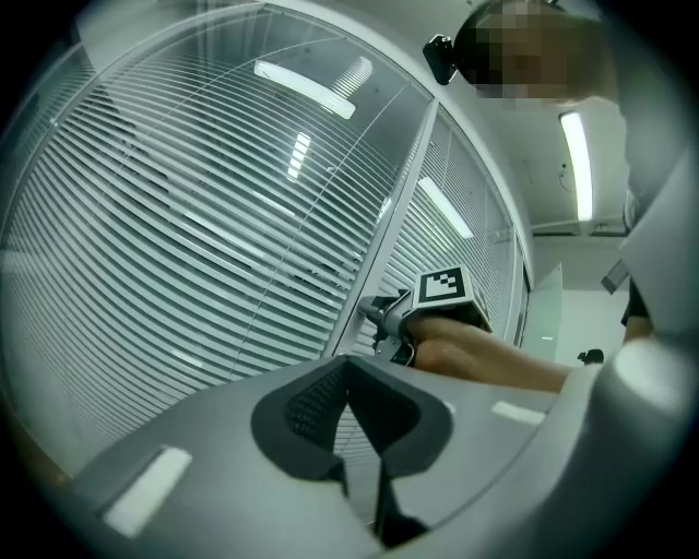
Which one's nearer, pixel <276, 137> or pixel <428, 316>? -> Pixel <428, 316>
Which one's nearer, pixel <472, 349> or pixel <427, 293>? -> Pixel <472, 349>
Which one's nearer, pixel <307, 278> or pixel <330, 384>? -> Pixel <330, 384>
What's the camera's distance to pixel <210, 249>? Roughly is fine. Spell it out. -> Two hundred twenty-eight millimetres
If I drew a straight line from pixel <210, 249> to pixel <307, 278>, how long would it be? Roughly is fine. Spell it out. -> One hundred eighty millimetres
